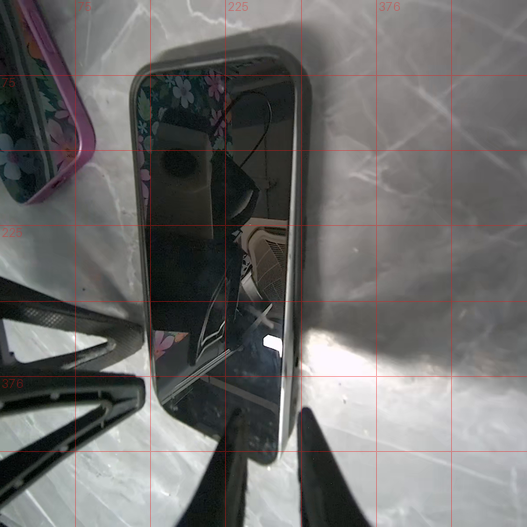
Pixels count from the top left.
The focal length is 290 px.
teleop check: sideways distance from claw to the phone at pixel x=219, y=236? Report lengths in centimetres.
1.7 centimetres to the left
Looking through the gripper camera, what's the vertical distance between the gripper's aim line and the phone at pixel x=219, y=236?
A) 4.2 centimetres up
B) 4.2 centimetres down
A) 4.2 centimetres up
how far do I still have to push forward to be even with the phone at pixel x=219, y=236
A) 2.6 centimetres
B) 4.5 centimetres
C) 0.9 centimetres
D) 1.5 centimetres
B) 4.5 centimetres
